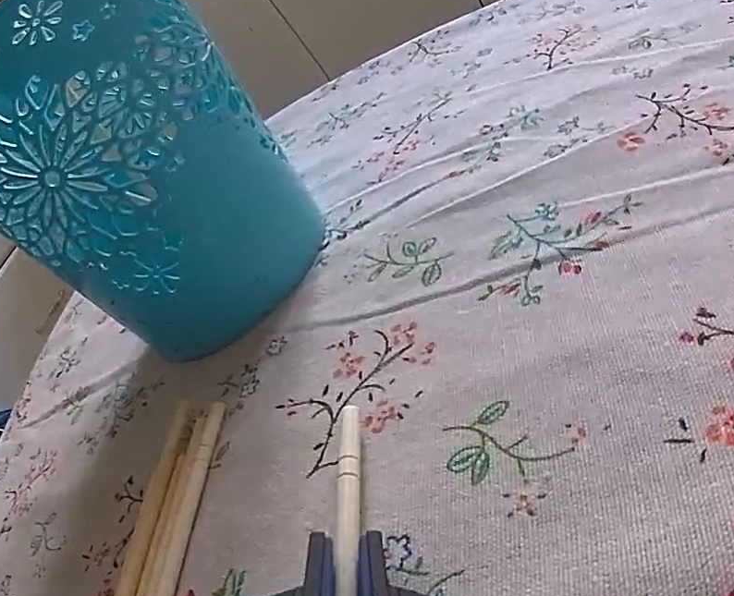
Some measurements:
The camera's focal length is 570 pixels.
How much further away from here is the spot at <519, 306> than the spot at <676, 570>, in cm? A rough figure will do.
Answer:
7
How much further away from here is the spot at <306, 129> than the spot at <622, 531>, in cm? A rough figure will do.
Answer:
28
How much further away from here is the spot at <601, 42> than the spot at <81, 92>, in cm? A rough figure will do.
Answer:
9
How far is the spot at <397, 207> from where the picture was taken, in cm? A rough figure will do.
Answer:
23
